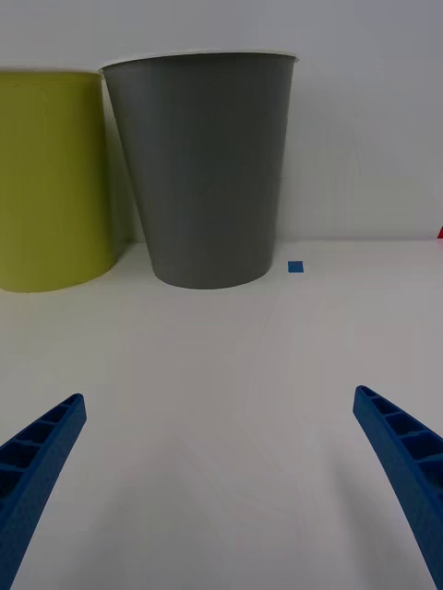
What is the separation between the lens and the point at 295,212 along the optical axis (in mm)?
543

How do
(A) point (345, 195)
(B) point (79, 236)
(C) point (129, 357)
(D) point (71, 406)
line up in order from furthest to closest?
1. (A) point (345, 195)
2. (B) point (79, 236)
3. (C) point (129, 357)
4. (D) point (71, 406)

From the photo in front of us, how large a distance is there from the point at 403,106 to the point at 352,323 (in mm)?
318

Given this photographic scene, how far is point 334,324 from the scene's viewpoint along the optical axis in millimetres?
341

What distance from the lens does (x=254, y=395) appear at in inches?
10.25

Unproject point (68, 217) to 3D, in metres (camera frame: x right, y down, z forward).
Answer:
(-0.172, -0.090, 0.409)

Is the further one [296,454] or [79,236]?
[79,236]

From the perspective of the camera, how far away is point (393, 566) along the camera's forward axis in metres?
0.160

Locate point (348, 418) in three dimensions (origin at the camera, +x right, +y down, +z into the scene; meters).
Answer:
(0.084, 0.081, 0.236)

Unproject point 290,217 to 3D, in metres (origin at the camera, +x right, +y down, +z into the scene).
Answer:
(0.106, -0.119, 0.548)

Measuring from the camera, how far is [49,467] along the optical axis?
4.49 inches

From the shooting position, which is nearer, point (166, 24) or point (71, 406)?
point (71, 406)

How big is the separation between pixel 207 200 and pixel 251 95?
10.2 centimetres

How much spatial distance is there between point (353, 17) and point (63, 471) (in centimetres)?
54.3

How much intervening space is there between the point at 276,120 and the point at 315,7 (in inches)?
7.45

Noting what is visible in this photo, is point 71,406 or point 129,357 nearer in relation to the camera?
point 71,406

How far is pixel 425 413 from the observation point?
0.238 m

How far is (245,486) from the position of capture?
0.197 metres

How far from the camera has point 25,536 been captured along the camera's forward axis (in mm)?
98

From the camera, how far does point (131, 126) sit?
0.347m

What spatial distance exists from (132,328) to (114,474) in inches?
6.35

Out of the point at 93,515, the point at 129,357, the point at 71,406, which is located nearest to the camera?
the point at 71,406

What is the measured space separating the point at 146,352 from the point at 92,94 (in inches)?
11.37
